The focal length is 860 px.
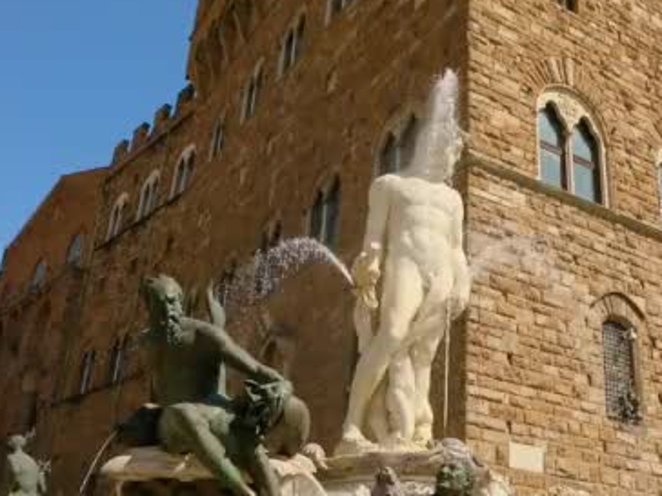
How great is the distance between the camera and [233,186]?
15521 millimetres

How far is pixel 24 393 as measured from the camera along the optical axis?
21554 millimetres

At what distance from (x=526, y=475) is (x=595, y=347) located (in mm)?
1806

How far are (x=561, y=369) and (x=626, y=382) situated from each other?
0.98 metres

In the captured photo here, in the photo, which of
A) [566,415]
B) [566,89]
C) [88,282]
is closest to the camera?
[566,415]

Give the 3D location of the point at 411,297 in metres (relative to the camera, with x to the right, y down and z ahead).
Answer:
(0.54, 0.33, 5.68)

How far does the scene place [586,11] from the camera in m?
10.9

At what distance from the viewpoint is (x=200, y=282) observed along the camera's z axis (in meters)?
15.6

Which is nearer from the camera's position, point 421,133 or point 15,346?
point 421,133

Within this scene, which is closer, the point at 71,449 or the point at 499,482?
the point at 499,482

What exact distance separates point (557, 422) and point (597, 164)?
3.41 m

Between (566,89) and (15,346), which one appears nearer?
(566,89)

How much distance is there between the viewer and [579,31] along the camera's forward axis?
418 inches

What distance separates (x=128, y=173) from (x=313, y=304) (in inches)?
528

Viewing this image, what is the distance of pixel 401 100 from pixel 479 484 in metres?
6.65

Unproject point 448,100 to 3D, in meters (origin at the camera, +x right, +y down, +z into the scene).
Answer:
(1.27, -1.59, 9.22)

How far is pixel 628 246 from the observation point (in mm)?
9565

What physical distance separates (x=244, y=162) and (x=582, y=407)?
346 inches

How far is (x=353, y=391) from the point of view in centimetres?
556

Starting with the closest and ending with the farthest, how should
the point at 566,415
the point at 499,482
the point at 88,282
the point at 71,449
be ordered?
1. the point at 499,482
2. the point at 566,415
3. the point at 71,449
4. the point at 88,282

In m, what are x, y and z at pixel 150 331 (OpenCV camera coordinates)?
(-0.72, 0.33, 3.46)

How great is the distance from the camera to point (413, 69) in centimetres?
1037

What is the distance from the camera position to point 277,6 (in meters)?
16.7
